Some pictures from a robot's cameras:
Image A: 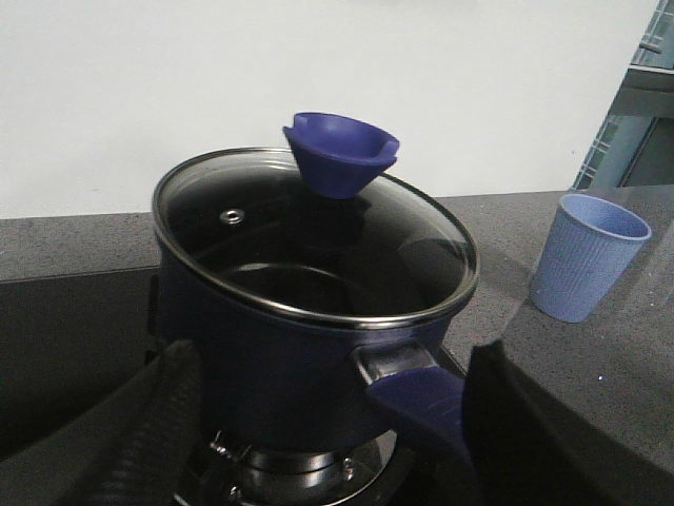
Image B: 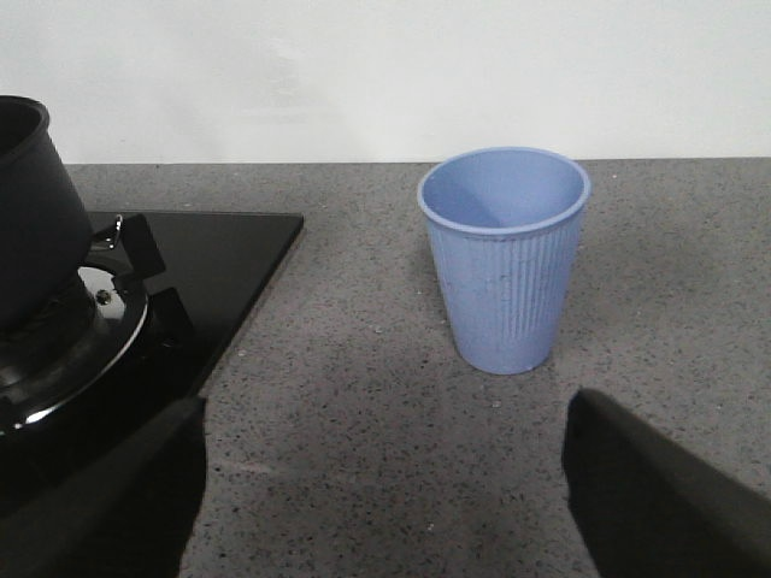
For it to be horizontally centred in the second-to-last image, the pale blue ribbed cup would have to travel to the left.
